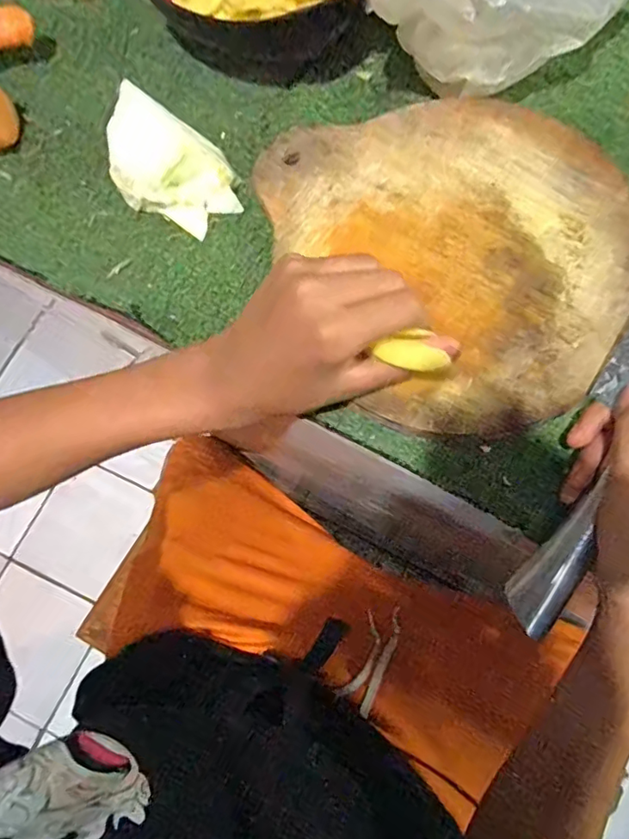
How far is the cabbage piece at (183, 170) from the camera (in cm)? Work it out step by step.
Edges: (112, 113), (242, 212)
Physical size ~ 10.8 cm
Apparent size = sqrt((242 - 112)**2 + (212 - 113)**2) = 163 px
Focal length ~ 530 px
Depth = focal length * physical size / apparent size = 530 * 10.8 / 163 = 35.1 cm
